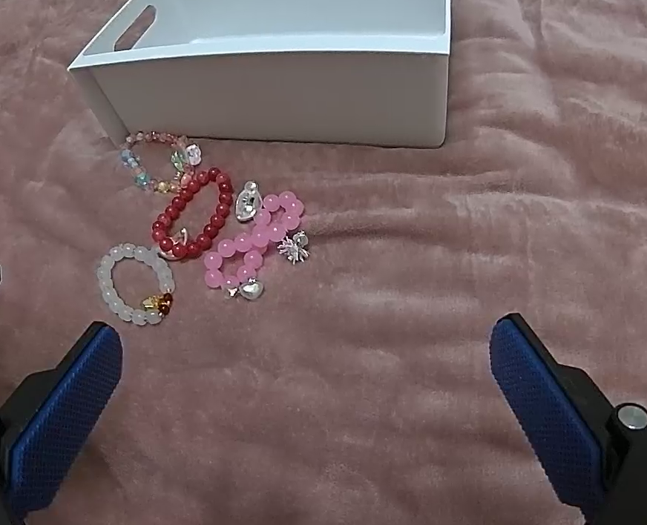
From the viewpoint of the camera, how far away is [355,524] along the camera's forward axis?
0.193 metres

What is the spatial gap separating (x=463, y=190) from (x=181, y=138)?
22.8 centimetres

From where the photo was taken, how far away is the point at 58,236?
31.6cm

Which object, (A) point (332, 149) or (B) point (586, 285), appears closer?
(B) point (586, 285)

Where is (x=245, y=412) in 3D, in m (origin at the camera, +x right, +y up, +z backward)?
(-0.040, -0.081, -0.232)

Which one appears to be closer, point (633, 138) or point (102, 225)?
point (633, 138)

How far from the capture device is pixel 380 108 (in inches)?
11.44

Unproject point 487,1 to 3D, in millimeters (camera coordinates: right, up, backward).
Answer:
(172, 258, -386)

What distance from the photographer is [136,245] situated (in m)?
0.312

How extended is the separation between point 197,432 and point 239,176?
0.621 ft

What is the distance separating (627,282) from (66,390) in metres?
0.261

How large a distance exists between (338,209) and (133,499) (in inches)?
8.64

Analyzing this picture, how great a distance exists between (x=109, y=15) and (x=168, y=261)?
411 millimetres

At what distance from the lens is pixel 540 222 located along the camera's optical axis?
0.839 ft

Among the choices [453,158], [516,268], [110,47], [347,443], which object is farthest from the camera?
[110,47]

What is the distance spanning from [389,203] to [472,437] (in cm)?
15.3

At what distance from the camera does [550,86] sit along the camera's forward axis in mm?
318

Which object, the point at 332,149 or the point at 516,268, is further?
the point at 332,149

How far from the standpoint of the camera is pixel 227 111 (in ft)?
1.068

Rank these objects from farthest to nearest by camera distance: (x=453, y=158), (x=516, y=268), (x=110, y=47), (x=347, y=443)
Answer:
(x=110, y=47) > (x=453, y=158) > (x=516, y=268) > (x=347, y=443)

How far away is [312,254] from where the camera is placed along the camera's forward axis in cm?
28.3

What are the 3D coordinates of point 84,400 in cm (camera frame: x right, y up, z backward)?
(-5.2, -3.3, -8.8)

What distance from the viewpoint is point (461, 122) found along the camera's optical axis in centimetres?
31.7
